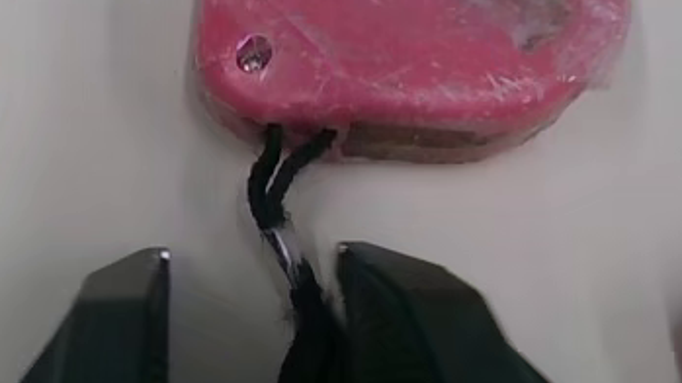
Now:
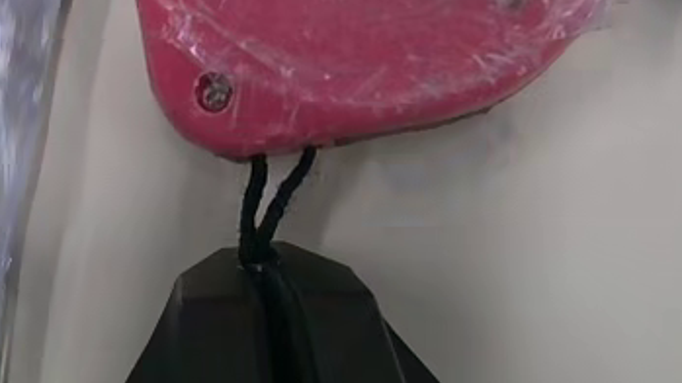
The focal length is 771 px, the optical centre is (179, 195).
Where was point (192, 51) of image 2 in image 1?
moved
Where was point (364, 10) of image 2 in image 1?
moved
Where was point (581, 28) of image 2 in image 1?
moved
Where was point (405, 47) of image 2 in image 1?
moved
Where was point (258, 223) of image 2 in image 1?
on the gripper
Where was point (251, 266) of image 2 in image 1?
on the gripper
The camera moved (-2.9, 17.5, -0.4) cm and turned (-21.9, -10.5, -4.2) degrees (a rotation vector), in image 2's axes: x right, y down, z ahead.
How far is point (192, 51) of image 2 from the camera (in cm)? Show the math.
In image 1: it moved, so can't triangulate
Depth: about 8.9 cm
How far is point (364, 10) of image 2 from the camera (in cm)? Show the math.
In image 1: it moved, so can't triangulate
Depth: about 8.6 cm
